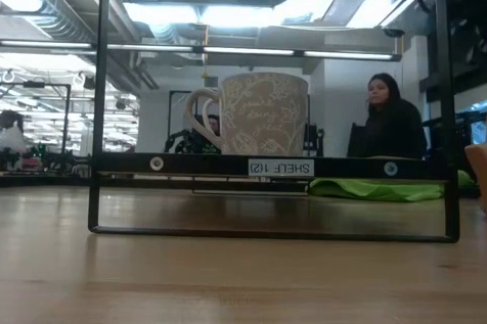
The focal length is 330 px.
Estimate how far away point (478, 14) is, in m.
0.370
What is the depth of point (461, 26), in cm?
38.9
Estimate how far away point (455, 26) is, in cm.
38.6
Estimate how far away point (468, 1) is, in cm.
34.9
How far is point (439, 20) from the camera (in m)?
0.379
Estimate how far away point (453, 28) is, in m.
0.390
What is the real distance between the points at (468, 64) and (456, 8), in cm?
12.2
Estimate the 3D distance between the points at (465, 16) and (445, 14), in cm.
2.0
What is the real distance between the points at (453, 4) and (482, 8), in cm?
3.2
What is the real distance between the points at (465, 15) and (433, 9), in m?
0.035
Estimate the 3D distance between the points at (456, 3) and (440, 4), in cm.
1.7
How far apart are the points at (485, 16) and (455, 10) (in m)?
0.058
